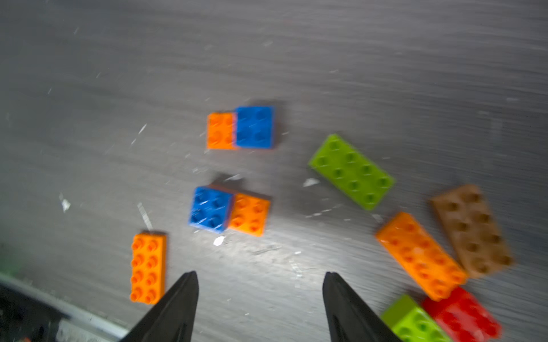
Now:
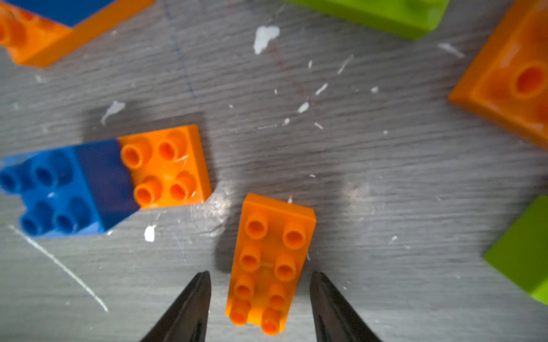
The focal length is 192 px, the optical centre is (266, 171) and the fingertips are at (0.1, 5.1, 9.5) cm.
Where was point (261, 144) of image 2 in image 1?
[294, 221]
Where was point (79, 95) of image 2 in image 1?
[221, 166]
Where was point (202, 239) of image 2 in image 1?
[245, 254]
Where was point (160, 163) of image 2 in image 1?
[249, 212]
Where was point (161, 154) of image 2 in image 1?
[252, 209]
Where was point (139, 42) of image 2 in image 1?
[259, 160]
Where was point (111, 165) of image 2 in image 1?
[230, 205]
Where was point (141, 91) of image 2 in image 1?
[251, 176]
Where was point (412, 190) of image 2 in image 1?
[353, 269]
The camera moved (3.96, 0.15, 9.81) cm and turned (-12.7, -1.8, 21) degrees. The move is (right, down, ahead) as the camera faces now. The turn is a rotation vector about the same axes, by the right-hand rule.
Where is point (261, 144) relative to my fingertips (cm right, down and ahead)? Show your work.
Same point in image 1: (294, 221)
Lens distortion: small
Corrected for the turn = (294, 221) rotated by (12.7, 1.8, -21) degrees = (307, 164)
Disparity in x = 307 - 261 = 46 px
Pixels from centre = 307 - 266 = 41 px
Depth = (focal length * move right - pixels from centre * move ahead) / disparity = (192 * 3.96 - 41 * 9.81) / 46 = (760.32 - 402.21) / 46 = 358.11 / 46 = 7.8 cm
Right of the camera = (x - centre x) * depth / focal length = (261 - 266) * 7.8 / 192 = -0.2 cm
Down from the camera = (y - centre y) * depth / focal length = (144 - 171) * 7.8 / 192 = -1.1 cm
Offset = (right, down, depth) - fingertips = (-0.2, -1.1, 7.8) - (0.1, 5.1, 9.5) = (-0.3, -6.2, -1.7) cm
Would the fingertips close on that exact spot? no
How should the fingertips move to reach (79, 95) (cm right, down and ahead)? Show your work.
Same point in image 1: (221, 166)
Lens distortion: small
Corrected for the turn = (221, 166) rotated by (12.7, 1.8, -21) degrees = (220, 140)
Disparity in x = 220 - 79 = 141 px
Pixels from centre = 220 - 266 = -46 px
Depth = (focal length * move right - pixels from centre * move ahead) / disparity = (192 * 3.96 - (-46) * 9.81) / 141 = (760.32 - (-451.26)) / 141 = 1211.58 / 141 = 8.6 cm
Right of the camera ~ -8.4 cm
Down from the camera ~ -3.2 cm
Offset = (right, down, depth) - fingertips = (-8.4, -3.2, 8.6) - (0.1, 5.1, 9.5) = (-8.5, -8.3, -0.9) cm
Would the fingertips close on that exact spot? no
